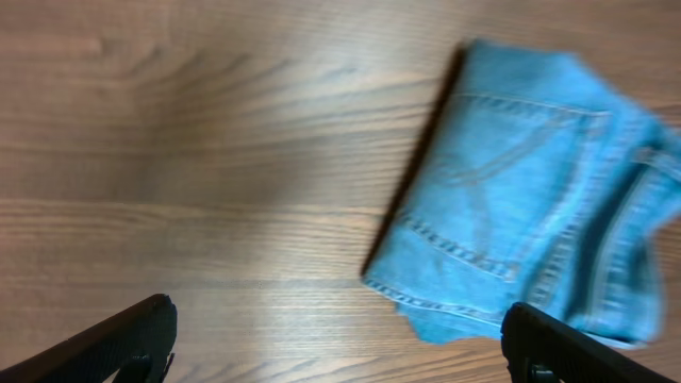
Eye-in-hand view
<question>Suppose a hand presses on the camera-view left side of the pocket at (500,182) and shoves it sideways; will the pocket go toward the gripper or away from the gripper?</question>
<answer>away from the gripper</answer>
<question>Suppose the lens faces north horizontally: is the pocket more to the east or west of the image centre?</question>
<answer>east</answer>
